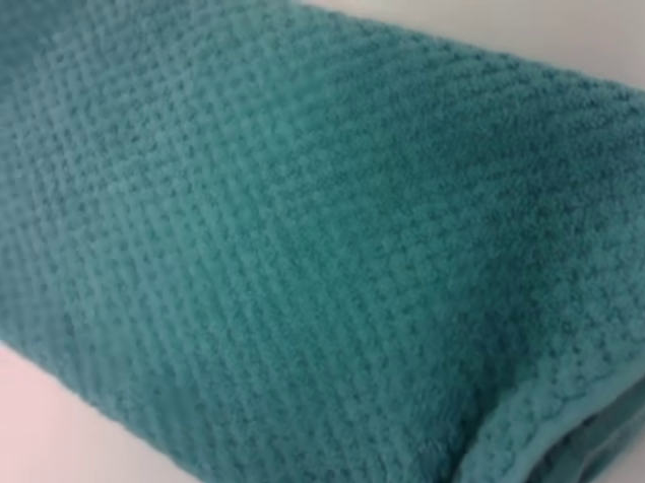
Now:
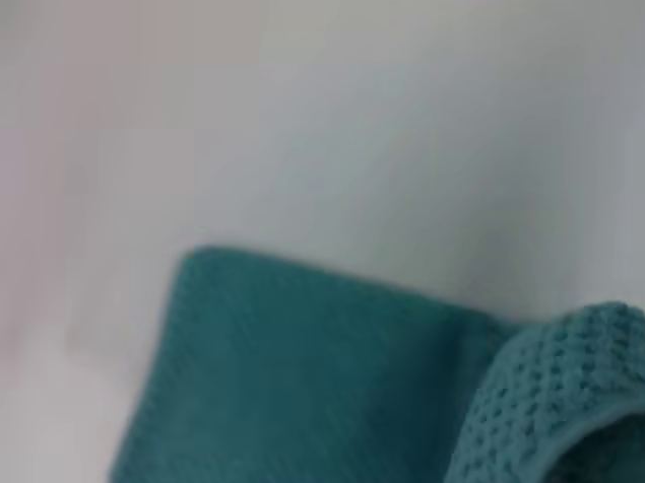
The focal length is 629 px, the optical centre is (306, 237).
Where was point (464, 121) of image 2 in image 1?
out of view
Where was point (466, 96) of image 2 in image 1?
out of view
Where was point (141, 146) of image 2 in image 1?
out of view
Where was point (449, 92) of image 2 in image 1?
out of view
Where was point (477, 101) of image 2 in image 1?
out of view
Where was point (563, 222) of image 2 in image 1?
out of view
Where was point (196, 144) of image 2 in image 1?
out of view
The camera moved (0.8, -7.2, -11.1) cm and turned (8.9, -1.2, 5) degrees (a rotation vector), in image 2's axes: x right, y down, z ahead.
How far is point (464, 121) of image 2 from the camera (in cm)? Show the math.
Match in image 1: out of view, so can't triangulate
Depth ~ 33.9 cm
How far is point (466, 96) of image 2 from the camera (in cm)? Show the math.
Match in image 1: out of view, so can't triangulate
Depth ~ 34.1 cm
